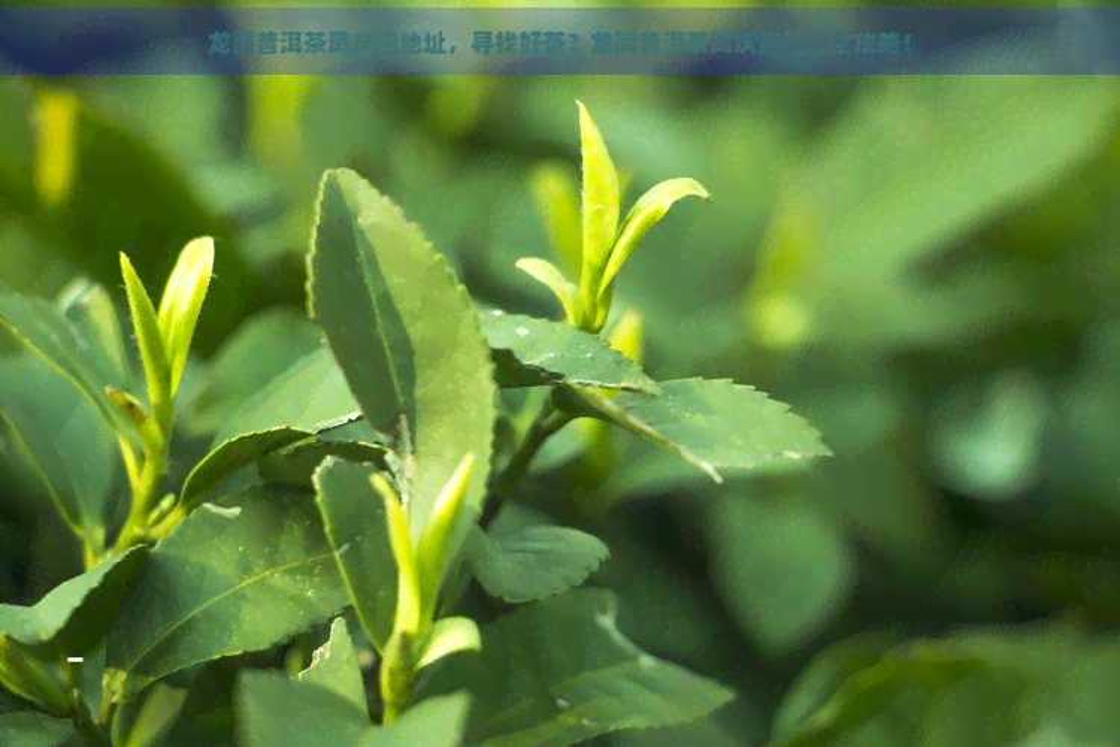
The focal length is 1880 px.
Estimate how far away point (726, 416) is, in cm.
25.7
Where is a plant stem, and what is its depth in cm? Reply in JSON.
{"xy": [523, 457], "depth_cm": 27.5}
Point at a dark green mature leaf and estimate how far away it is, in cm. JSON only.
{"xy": [403, 336], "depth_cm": 24.8}
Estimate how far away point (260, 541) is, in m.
0.251
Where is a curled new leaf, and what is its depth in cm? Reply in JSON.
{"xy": [595, 209], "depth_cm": 26.6}
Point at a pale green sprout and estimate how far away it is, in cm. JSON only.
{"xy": [160, 371], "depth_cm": 25.8}
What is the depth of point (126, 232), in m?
0.349
